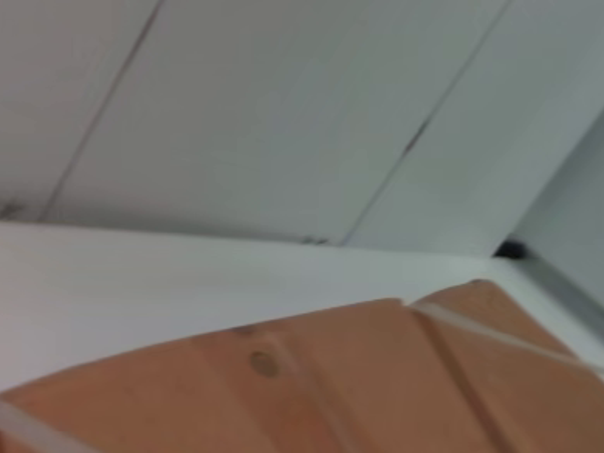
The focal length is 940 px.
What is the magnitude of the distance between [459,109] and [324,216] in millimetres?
195

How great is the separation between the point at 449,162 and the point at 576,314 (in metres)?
0.380

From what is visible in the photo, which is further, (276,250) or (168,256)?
(276,250)

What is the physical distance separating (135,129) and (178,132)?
4.5 cm

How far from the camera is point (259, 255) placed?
3.104 ft

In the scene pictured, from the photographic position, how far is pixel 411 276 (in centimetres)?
111.9

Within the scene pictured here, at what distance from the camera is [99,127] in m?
0.755

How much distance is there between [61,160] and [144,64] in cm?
10.1

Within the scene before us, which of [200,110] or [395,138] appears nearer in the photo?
[200,110]

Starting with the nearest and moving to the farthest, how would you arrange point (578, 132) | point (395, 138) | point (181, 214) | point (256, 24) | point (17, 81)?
point (17, 81), point (256, 24), point (181, 214), point (395, 138), point (578, 132)

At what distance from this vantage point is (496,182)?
1.227 m

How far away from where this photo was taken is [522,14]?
3.285ft

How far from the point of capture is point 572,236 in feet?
4.463

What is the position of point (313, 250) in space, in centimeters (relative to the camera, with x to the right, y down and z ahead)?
(1.3, 2.6, 103.2)

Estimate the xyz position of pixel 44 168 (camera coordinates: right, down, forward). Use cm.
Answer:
(-19.9, -4.5, 74.8)

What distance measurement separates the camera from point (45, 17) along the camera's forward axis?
0.660m

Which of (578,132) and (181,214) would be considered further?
(578,132)

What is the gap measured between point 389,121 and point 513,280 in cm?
43.8

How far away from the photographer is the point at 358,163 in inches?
39.43

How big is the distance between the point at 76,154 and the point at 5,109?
0.082 m

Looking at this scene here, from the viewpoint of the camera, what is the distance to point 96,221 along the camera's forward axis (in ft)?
2.706

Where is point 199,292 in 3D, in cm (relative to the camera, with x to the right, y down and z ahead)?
(-8.8, 5.6, 81.4)

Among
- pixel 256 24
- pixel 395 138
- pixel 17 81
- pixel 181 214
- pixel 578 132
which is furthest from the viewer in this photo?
pixel 578 132
